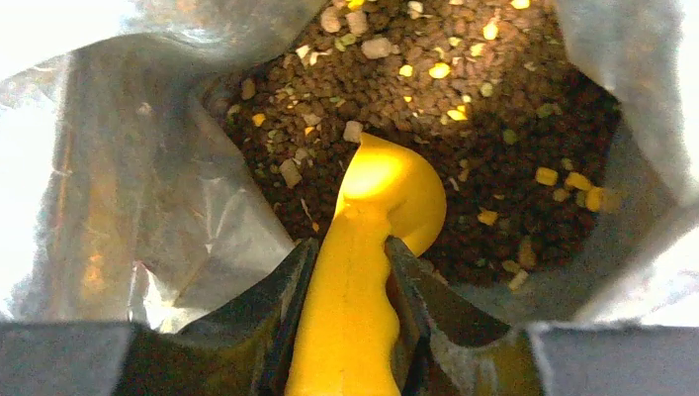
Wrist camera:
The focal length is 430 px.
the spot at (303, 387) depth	0.073 metres.
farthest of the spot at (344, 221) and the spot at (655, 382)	The spot at (344, 221).
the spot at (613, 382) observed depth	0.031 metres.
